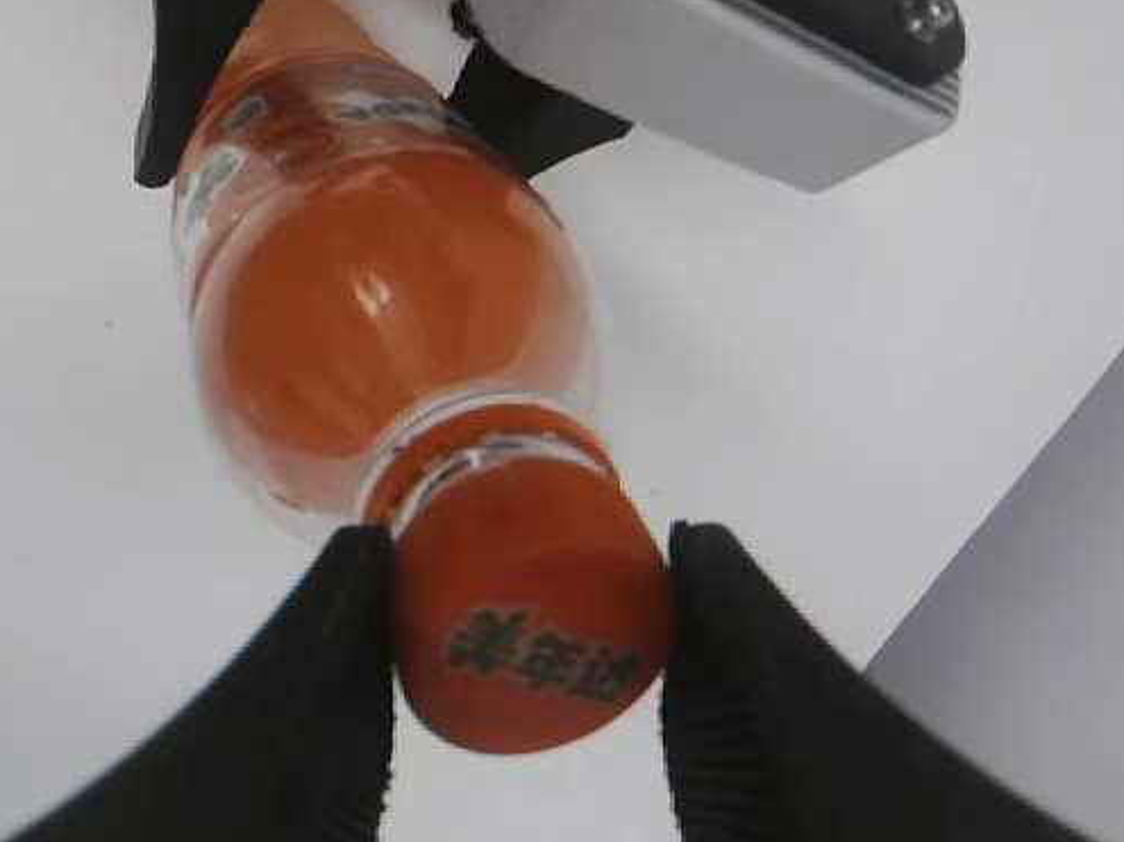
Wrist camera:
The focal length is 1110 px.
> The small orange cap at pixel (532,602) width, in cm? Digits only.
2.8
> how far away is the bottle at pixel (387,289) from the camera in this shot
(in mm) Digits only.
143
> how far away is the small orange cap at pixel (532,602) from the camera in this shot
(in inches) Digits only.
4.2
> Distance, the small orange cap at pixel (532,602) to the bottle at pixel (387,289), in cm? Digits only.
5.2
